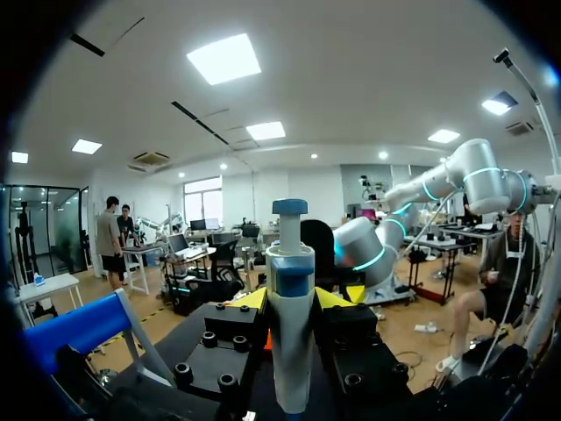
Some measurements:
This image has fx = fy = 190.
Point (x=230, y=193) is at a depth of 5.4 meters.
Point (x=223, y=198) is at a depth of 5.4 meters.
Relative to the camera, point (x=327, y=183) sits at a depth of 5.3 meters.
